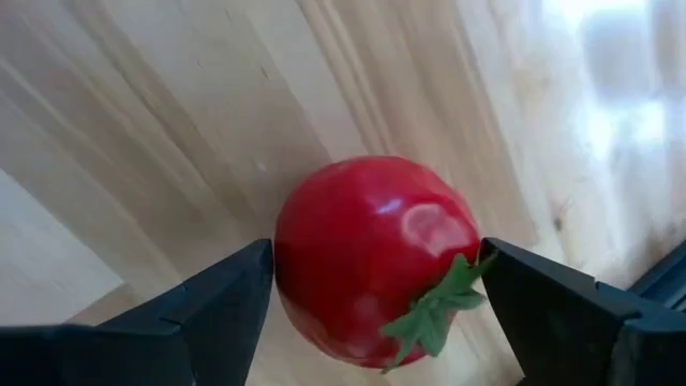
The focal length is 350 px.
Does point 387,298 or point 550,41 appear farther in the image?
point 550,41

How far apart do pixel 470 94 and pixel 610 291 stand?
10.6cm

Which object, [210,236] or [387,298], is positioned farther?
[210,236]

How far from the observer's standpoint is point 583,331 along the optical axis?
6.6cm

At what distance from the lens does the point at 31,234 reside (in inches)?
4.41

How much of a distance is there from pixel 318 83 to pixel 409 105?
1.59 inches

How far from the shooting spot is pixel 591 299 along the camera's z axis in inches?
2.62

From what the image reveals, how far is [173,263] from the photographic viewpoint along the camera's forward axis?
13.0 centimetres

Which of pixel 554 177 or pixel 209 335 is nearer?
pixel 209 335

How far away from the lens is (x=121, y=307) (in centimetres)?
12.8

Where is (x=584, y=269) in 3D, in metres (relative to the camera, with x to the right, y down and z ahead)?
(0.148, 0.047, 0.217)

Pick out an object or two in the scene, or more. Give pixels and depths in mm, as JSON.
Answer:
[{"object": "round red tomato", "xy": [369, 257], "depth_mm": 91}]

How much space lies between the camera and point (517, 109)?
0.544ft

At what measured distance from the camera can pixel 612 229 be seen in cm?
21.6

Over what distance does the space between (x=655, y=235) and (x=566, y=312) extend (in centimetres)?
23.1

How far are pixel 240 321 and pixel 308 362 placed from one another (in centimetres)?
9.7

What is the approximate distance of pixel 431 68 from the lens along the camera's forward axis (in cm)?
14.5

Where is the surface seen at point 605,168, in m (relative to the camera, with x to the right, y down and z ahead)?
(0.147, -0.015, 0.198)
